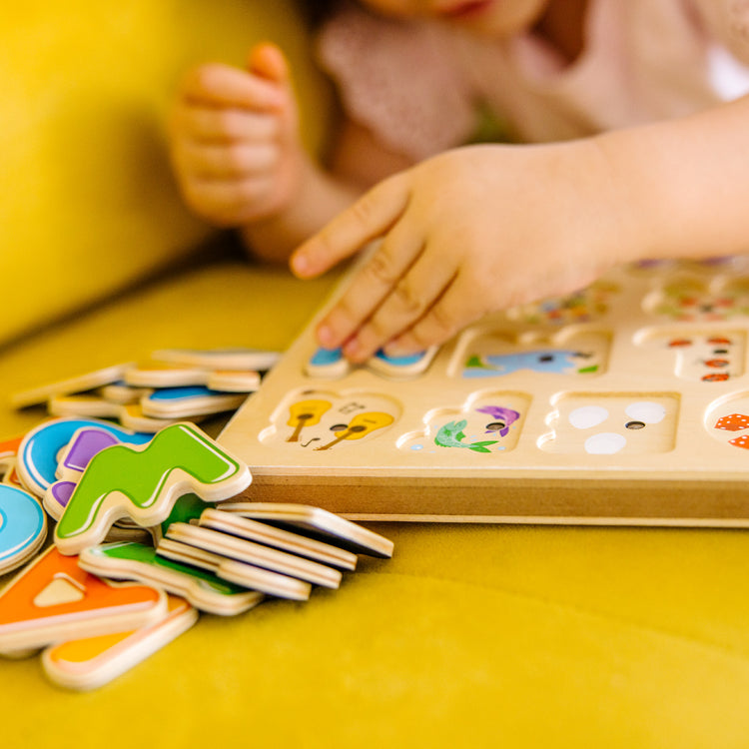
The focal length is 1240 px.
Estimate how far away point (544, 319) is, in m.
0.411
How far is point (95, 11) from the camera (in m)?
0.452
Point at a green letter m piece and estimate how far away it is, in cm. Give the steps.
Position in the image: (147, 483)
Edge pixels: (55, 529), (227, 453)
Apparent span = sqrt((227 - 55)^2 + (529 - 453)^2) = 188 px
Actual span ≈ 4.7 cm
Distance = focal length * actual span / apparent span = 1240 * 4.7 / 188 = 31.0 cm
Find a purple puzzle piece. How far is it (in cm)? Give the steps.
Position in the image: (80, 460)
Edge pixels: (54, 500), (100, 429)
Apparent span = sqrt((100 - 54)^2 + (500 - 429)^2) = 85 px
Actual span ≈ 2.3 cm
Distance = focal length * actual span / apparent span = 1240 * 2.3 / 85 = 33.6 cm
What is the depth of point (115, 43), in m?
0.463
